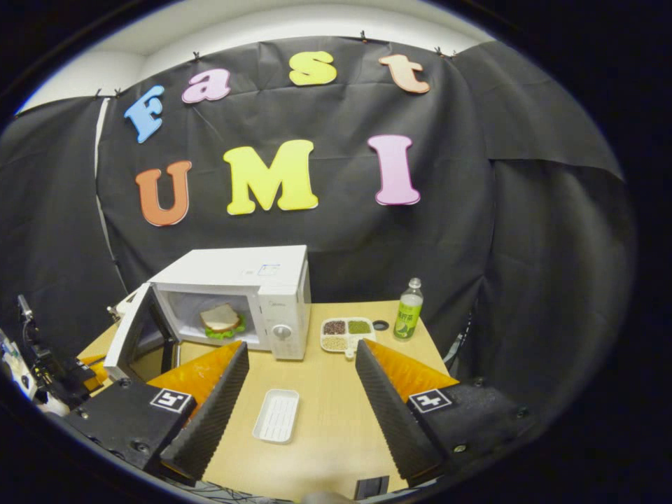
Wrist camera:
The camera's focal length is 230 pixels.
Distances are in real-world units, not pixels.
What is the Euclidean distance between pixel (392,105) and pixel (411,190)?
approximately 16.1 inches

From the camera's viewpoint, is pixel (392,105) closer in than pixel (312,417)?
no

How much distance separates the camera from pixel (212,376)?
approximately 3.4 inches

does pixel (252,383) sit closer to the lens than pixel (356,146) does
yes

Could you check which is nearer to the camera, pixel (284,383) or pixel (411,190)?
pixel (284,383)

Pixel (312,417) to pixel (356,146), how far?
approximately 37.1 inches

